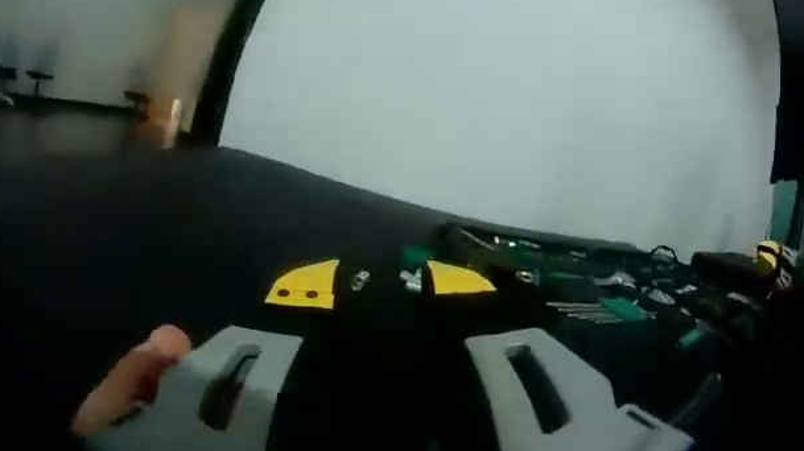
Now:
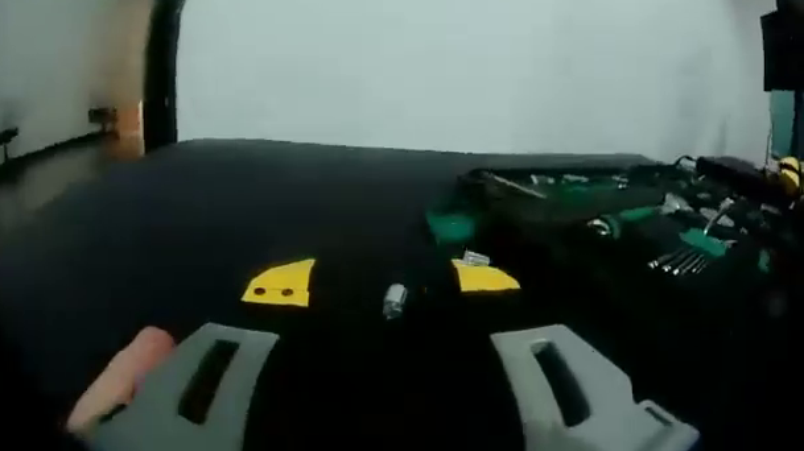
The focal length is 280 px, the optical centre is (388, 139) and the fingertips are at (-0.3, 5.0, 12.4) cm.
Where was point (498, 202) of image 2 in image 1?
[456, 246]
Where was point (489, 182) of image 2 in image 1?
[455, 233]
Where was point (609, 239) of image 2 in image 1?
[531, 285]
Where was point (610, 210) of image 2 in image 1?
[545, 269]
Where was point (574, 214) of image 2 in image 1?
[513, 265]
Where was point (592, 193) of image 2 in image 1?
[542, 257]
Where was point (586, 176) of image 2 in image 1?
[541, 245]
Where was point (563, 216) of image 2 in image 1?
[502, 265]
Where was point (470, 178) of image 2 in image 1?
[445, 228]
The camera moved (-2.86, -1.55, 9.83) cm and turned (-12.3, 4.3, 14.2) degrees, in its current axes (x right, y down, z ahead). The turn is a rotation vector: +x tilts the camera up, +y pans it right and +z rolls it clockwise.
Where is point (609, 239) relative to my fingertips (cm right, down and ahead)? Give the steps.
Match in image 1: (531, 285)
Lens distortion: too large to triangulate
Estimated depth: about 13.3 cm
Right of the camera: about 14.6 cm
Down from the camera: about 6.6 cm
Offset = (right, down, depth) - fingertips = (14.6, 6.6, 13.3) - (-0.3, 5.0, 12.4) = (14.9, 1.6, 0.9) cm
Between the fingers? no
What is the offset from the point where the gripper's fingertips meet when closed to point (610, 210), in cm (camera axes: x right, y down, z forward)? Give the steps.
Match in image 1: (545, 269)
Lens distortion: too large to triangulate
Estimated depth: about 16.9 cm
Right of the camera: about 18.1 cm
Down from the camera: about 5.8 cm
Offset = (right, down, depth) - fingertips = (18.1, 5.8, 16.9) - (-0.3, 5.0, 12.4) = (18.4, 0.8, 4.5) cm
Between the fingers? no
